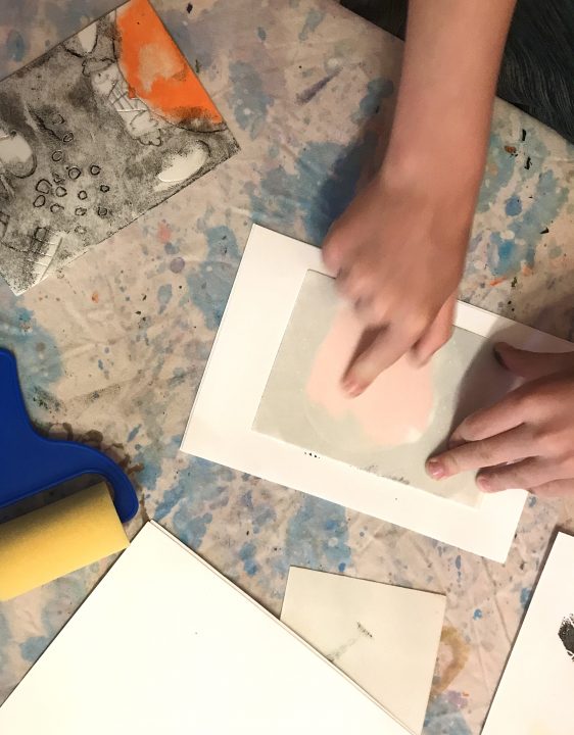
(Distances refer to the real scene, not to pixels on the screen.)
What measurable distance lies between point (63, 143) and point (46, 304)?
5.1 inches

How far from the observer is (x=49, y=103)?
503 millimetres

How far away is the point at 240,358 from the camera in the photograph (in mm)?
536

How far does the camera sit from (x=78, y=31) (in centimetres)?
51

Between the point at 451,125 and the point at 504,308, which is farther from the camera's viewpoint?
the point at 504,308

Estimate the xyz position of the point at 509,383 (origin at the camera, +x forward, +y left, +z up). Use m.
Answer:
(0.56, -0.20, -0.01)

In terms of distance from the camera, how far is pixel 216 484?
1.79 feet

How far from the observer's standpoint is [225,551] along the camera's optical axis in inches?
21.6

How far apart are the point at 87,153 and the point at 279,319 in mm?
206

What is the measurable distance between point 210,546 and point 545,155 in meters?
0.45

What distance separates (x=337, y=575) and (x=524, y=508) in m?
0.18

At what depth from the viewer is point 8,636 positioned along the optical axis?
526 mm

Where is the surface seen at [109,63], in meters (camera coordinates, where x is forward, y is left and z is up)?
(0.51, 0.14, 0.25)

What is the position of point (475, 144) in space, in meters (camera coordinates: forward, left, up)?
(0.48, -0.15, 0.17)

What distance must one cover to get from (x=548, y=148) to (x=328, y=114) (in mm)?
198

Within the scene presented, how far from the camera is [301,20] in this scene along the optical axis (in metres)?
0.52

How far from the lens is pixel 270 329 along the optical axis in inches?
21.1

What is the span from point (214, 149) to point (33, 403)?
0.26 m

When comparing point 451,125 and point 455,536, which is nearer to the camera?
point 451,125

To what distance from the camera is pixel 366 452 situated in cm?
55
